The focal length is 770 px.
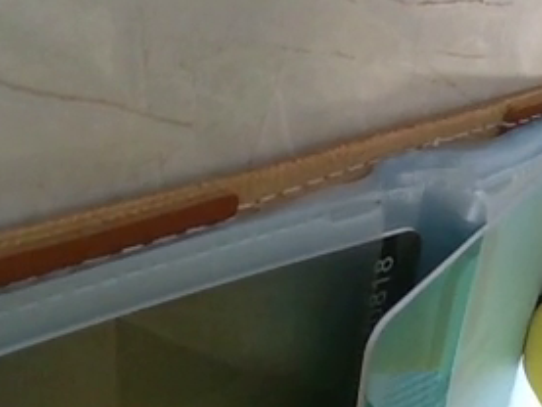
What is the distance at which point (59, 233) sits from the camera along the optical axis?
0.208 ft

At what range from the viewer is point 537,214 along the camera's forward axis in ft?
0.33

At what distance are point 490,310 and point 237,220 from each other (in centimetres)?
4.4

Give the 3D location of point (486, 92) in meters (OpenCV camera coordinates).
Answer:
(0.028, -0.014, 0.096)

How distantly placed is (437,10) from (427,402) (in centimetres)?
4.8

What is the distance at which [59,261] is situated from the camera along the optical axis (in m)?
0.06

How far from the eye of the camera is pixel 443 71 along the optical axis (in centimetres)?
8.8

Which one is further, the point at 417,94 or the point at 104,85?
the point at 417,94

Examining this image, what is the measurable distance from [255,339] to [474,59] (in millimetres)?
43

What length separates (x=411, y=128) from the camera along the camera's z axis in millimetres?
87

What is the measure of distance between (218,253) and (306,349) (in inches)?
0.74

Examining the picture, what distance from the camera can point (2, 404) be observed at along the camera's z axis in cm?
6.4

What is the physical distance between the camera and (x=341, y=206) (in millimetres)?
78

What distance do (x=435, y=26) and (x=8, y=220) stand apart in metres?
0.05

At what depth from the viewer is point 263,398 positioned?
8.2cm

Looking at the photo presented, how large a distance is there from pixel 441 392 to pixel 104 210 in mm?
53

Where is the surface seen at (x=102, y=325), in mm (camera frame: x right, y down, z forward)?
(-14, 10, 67)

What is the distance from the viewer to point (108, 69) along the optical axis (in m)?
0.06

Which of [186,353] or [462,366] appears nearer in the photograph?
[186,353]

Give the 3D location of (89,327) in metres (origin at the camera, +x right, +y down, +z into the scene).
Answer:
(-0.015, 0.010, 0.067)

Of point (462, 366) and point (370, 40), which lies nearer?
point (370, 40)
